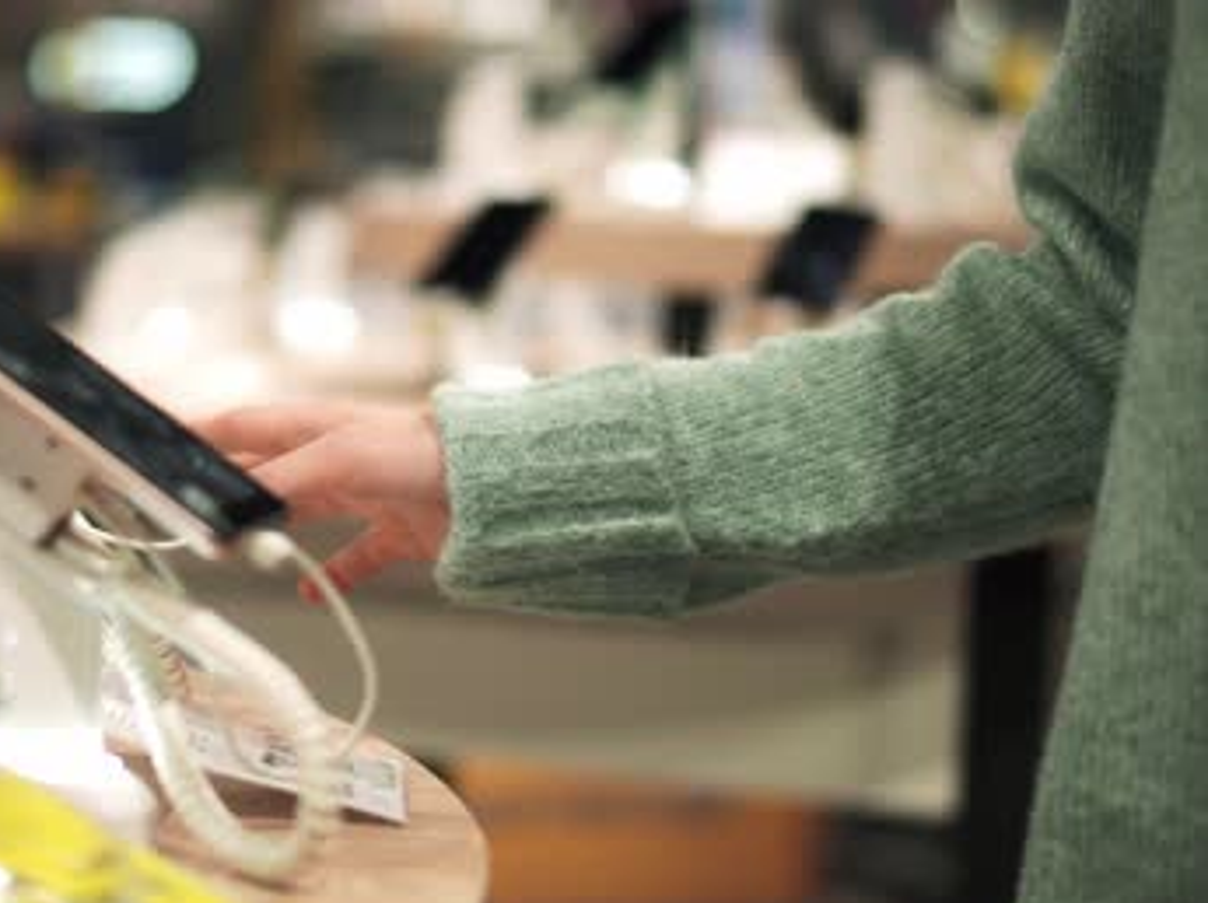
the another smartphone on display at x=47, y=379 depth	93.8 cm
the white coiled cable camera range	99.6 cm
